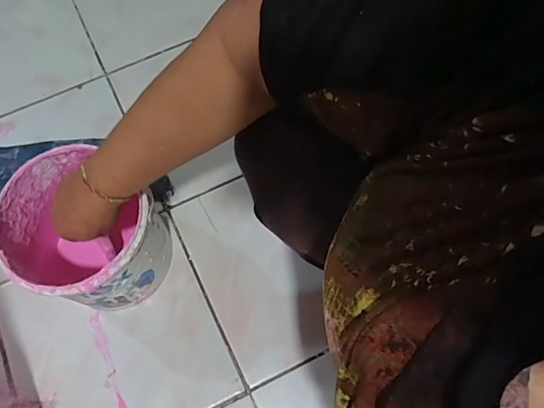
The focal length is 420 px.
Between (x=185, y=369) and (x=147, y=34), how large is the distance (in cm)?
60.8

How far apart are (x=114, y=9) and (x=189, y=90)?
1.904 ft

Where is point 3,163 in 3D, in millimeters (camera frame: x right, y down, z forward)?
(-439, -66, 645)

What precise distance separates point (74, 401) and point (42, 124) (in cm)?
44.2

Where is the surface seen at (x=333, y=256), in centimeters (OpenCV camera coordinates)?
(3.9, 3.4, 27.6)

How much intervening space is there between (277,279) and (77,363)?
308mm

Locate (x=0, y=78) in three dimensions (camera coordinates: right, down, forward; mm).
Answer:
(-491, -227, 715)

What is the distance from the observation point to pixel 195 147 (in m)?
0.364

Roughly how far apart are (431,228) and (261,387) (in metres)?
0.441

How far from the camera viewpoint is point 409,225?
0.223 metres

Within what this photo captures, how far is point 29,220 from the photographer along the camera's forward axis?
1.701ft

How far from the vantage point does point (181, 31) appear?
0.794m

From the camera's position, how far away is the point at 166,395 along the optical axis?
1.856ft

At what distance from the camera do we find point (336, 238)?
28.5 centimetres

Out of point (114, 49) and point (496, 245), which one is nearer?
point (496, 245)

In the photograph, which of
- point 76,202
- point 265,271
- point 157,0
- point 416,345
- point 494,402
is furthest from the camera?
point 157,0

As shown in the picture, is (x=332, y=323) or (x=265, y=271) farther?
(x=265, y=271)

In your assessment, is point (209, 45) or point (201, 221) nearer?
point (209, 45)

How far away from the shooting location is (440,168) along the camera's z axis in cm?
22.2

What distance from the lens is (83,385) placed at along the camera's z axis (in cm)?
56.3

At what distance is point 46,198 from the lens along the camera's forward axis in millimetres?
542

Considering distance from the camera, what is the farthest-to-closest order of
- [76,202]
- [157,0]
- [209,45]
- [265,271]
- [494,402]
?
1. [157,0]
2. [265,271]
3. [76,202]
4. [209,45]
5. [494,402]

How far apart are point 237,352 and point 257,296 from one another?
83mm
